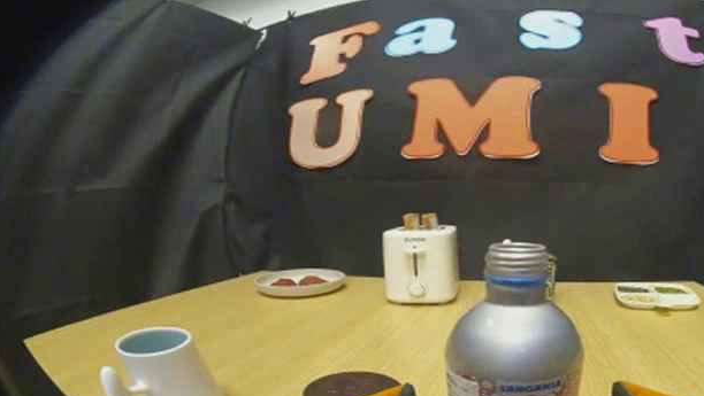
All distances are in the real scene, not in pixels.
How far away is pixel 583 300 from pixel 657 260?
31.7 cm

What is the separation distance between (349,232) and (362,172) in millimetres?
206

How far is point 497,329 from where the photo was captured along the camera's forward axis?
151mm

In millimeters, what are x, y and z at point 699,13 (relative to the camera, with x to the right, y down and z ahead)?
(917, -757, 616)

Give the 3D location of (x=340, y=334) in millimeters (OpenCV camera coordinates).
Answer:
(-31, 238, 547)

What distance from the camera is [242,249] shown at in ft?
4.21

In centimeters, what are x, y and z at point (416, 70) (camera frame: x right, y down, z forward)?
(15.9, -44.1, 105.0)

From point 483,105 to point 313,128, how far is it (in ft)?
1.83

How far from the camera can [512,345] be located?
0.14 meters

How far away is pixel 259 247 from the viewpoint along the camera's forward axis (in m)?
1.29

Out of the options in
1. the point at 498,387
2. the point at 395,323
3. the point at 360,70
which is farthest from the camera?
the point at 360,70

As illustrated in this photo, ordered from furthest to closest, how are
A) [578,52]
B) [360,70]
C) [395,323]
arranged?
1. [360,70]
2. [578,52]
3. [395,323]

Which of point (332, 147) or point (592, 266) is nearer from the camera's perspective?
point (592, 266)

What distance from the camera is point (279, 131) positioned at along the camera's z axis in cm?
130.6

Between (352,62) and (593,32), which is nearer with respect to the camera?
(593,32)

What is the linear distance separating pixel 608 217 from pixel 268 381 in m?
0.84

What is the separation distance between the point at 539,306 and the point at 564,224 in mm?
784

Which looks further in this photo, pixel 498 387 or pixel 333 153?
pixel 333 153

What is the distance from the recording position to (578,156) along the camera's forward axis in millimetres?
799

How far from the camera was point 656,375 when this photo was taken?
0.801 feet

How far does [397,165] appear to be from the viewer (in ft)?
3.46

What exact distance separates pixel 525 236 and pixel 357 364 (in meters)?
0.63

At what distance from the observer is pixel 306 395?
1.111 ft
